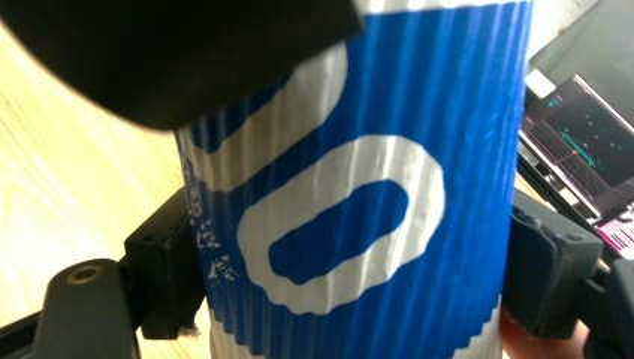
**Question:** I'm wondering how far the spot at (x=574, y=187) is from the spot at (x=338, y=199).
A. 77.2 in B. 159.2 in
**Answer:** A.

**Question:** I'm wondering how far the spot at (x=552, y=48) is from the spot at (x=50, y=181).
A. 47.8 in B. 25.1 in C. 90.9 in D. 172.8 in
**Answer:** D.

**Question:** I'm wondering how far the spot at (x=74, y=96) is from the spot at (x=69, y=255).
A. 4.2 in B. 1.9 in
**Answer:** A.

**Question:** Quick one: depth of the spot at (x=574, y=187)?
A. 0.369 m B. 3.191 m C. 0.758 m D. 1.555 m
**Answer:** D.

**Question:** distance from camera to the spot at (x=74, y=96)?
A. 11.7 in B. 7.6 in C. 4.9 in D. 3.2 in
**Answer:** B.

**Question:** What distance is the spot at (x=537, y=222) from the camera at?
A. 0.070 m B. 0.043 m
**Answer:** A.

